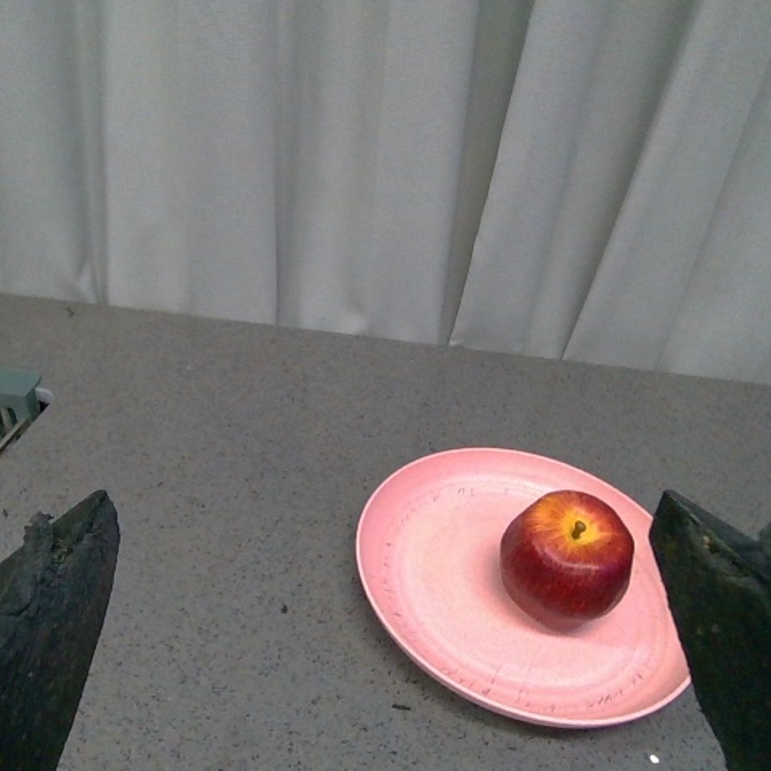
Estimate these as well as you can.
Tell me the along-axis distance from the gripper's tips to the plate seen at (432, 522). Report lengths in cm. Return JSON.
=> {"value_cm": 29.2}
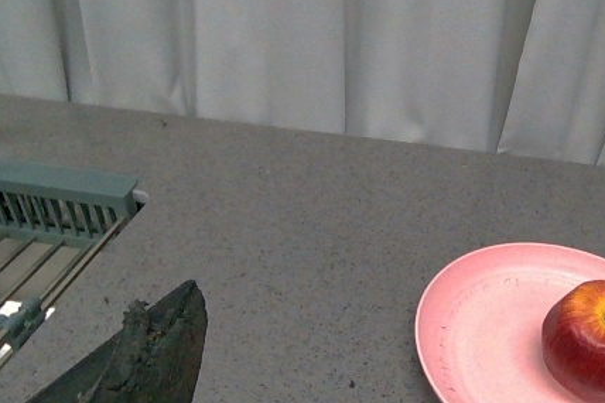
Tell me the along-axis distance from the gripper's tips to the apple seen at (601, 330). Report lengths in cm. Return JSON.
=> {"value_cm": 20.4}
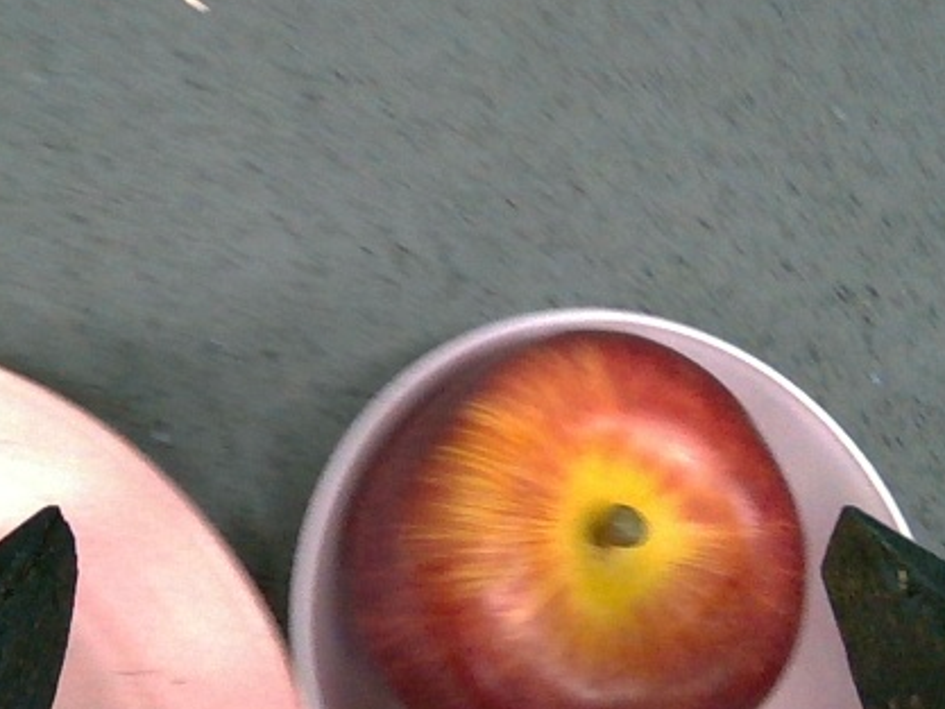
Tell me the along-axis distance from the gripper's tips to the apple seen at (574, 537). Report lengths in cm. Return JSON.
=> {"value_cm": 2.8}
